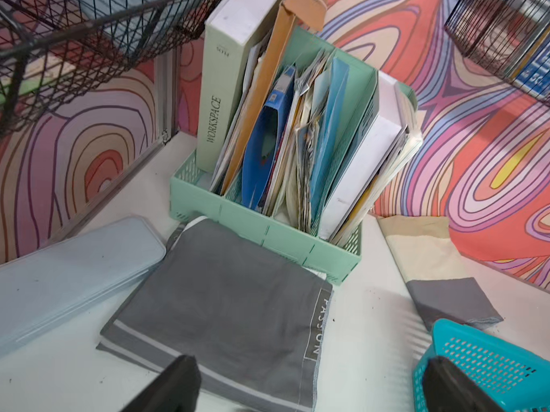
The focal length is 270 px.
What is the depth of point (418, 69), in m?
0.500
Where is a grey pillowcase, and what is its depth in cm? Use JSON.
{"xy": [224, 311], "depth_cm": 40.0}
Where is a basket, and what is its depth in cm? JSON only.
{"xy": [509, 371], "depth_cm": 45.0}
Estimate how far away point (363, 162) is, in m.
0.420
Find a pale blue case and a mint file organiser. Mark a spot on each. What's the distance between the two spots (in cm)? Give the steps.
Pale blue case: pixel (48, 283), depth ≈ 31.7 cm
Mint file organiser: pixel (287, 236), depth ≈ 44.4 cm
Gap across the image ≈ 27.5 cm
Depth gap = 44.4 − 31.7 = 12.7 cm
Total distance = √(gap across the image² + depth gap²) = √(27.5² + 12.7²) = 30.3 cm
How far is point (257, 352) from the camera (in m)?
0.382
